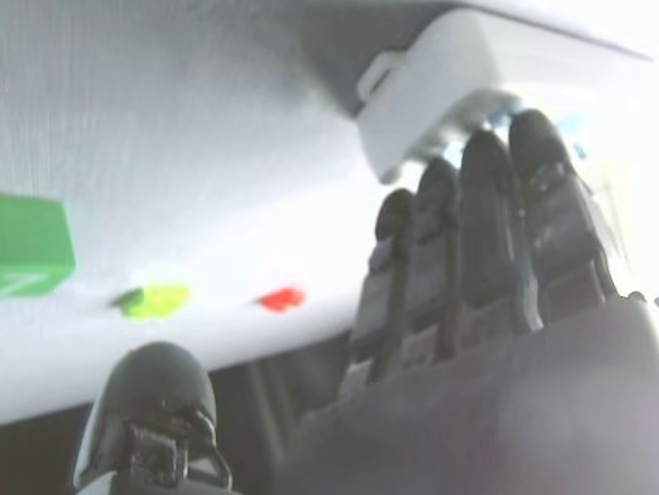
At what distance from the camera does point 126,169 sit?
172 millimetres

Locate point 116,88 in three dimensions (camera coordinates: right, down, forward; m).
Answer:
(-0.056, -0.042, 0.135)

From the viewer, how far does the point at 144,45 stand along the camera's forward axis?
12.5 cm

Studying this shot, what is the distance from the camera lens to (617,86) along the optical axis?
0.16 m

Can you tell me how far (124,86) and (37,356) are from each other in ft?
0.98

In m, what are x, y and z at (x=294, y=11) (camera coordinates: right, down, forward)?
(-0.009, -0.061, 0.127)

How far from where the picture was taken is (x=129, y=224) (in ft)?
0.69

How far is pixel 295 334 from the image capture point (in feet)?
2.25

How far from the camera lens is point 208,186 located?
200 mm

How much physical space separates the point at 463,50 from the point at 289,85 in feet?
0.18

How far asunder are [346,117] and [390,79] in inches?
1.13

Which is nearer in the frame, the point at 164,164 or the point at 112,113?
the point at 112,113

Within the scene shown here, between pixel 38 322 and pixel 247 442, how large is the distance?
0.55m

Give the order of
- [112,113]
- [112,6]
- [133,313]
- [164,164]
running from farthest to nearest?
1. [133,313]
2. [164,164]
3. [112,113]
4. [112,6]

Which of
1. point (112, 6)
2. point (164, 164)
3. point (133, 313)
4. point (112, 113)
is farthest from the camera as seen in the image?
point (133, 313)

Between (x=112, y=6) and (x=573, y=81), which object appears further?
(x=573, y=81)

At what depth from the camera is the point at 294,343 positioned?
2.456 feet

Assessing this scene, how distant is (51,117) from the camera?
139 millimetres

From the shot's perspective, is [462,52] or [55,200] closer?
[462,52]

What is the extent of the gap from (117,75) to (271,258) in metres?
0.20

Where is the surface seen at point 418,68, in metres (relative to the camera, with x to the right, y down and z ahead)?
(0.028, -0.056, 0.146)

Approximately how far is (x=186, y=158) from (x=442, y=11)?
100mm

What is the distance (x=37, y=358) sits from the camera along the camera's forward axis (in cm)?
36.8
